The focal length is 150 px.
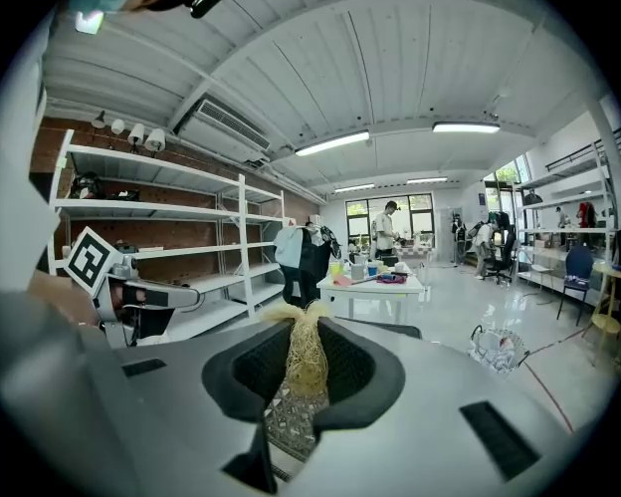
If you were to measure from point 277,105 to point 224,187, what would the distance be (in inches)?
54.50

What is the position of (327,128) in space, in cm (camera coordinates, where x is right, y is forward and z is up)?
(30.6, 213.4, 203.3)

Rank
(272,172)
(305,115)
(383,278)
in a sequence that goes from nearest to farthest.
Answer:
(383,278), (305,115), (272,172)

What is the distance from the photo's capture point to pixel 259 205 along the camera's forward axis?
2994 mm

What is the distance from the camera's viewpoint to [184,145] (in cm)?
150.6

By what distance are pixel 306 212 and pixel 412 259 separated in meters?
3.564

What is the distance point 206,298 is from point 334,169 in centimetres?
409.4

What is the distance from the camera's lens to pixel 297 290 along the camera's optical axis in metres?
1.443

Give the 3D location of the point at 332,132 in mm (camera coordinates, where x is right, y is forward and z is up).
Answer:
(406, 2241, 2042)

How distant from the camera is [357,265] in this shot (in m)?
0.952

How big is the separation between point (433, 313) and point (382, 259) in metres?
1.317

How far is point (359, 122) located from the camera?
75.99 inches

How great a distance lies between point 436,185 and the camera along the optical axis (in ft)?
13.000

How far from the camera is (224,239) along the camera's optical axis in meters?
2.255

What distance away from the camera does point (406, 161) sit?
10.178ft

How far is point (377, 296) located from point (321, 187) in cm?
474.6

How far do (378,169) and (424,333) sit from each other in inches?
153.44

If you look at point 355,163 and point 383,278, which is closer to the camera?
point 383,278

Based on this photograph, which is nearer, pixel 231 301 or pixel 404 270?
pixel 404 270

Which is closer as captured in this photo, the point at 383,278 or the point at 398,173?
the point at 383,278

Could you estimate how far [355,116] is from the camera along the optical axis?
1.801 m

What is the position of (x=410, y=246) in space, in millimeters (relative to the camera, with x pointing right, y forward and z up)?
(1786, 2407, 25)

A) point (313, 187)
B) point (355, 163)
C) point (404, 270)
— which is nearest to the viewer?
point (404, 270)
